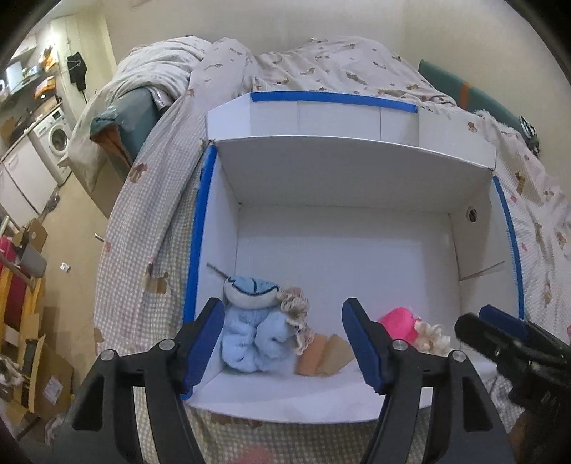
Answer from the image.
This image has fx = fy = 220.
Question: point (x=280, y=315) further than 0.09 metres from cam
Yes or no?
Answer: Yes.

